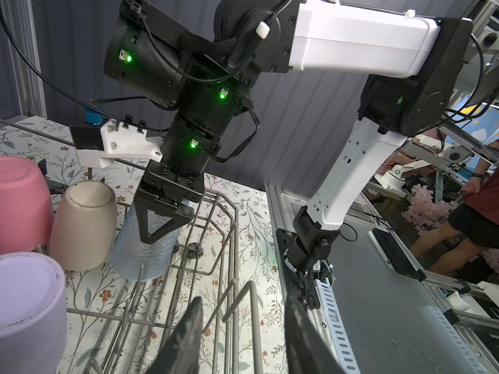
(1) In three-dimensional space, how far apart are the beige cup at column 84, row 229 and the dish rack at column 131, row 322?
A: 14.5 cm
B: 23.4 cm
Solution: A
(2) How long is the beige cup at column 84, row 229 in reality?
A: 51.7 cm
B: 25.1 cm
C: 12.2 cm
D: 106.2 cm
Solution: C
(3) The beige cup at column 84, row 229 and the lilac cup at column 4, row 303: which is further from the camera?
A: the lilac cup
B: the beige cup
Solution: B
